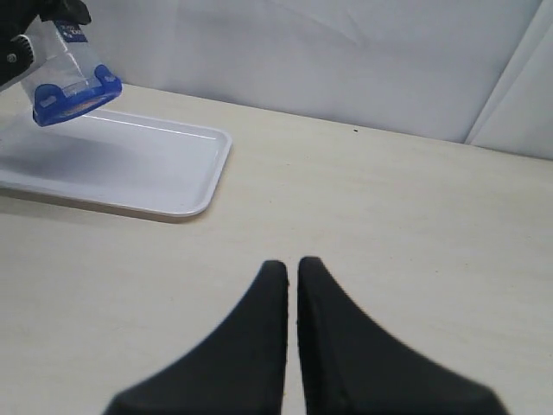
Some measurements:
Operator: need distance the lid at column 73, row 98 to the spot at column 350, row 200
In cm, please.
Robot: I'd say 31.5 cm.
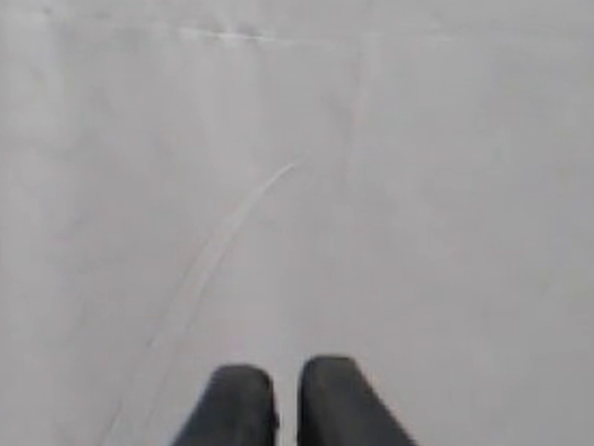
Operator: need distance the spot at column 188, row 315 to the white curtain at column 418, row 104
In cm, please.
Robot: I'd say 22.9 cm.
